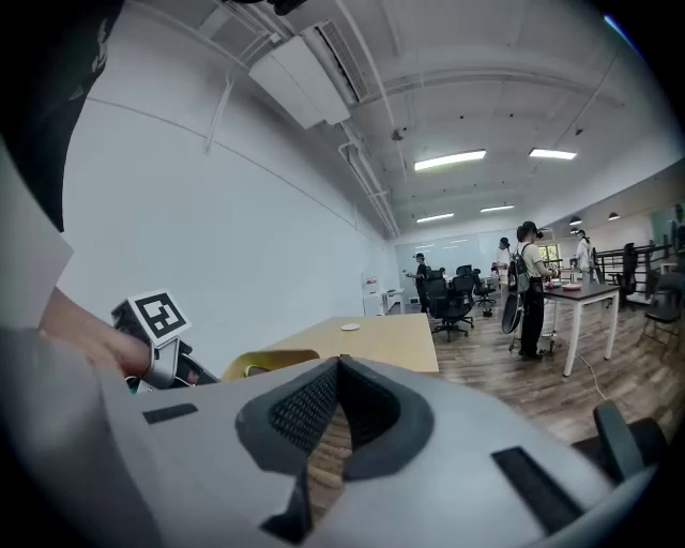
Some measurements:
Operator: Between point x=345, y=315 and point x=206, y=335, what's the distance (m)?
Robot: 1.60 m
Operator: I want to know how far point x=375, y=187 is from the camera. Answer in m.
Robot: Around 2.75 m.
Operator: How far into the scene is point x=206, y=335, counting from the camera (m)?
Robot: 0.63 m or so.
